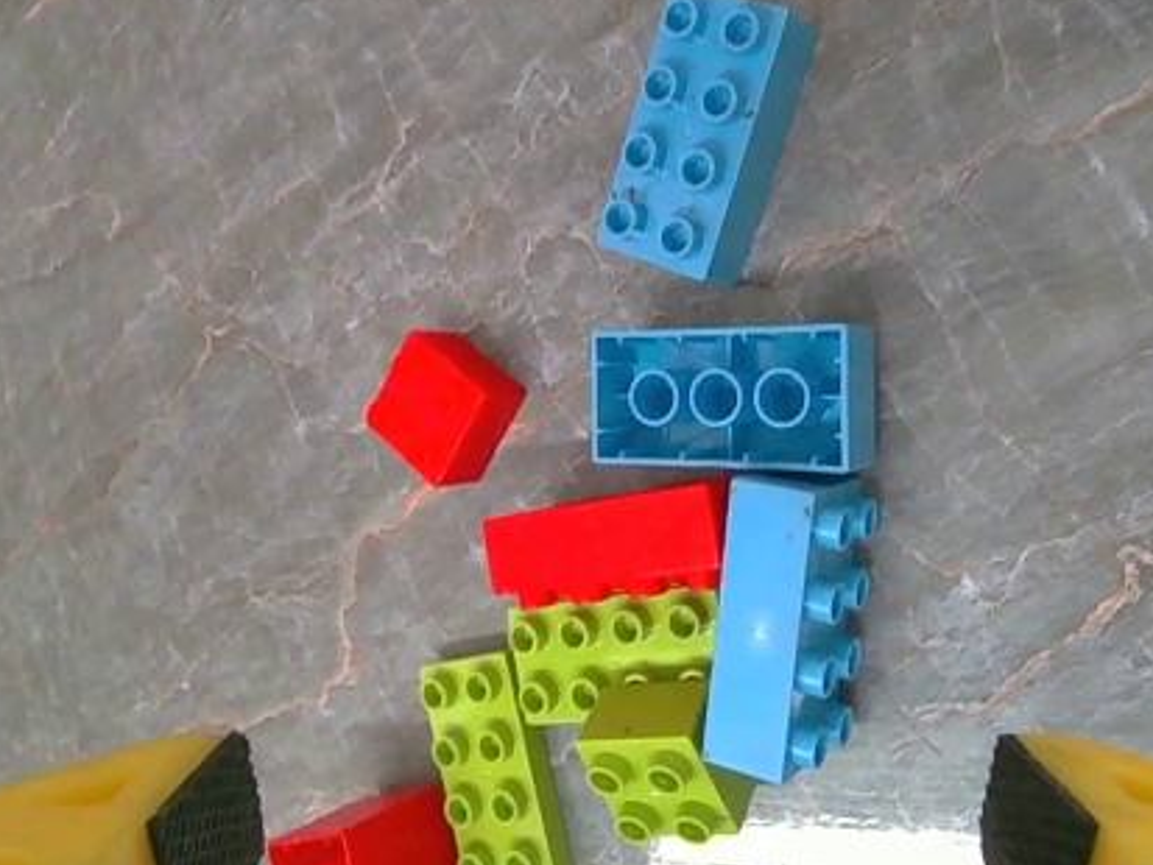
Which direction, right or left, would the lime brick at 487,751 need to go to end up on the other side of the blue brick at 791,578 as seen by the camera?
Right
If you subtract the horizontal image position of the lime brick at 487,751 from that of the blue brick at 791,578, measured from the left edge, is the result positive?
Yes
Would a line sliding down from the top of the photo reach the lime brick at 487,751 before the light blue lego at 730,59?
No
Sliding a ruler held flat across the picture from its bottom edge upward, which of the light blue lego at 730,59 or the lime brick at 487,751 does the ruler reach first?
The lime brick
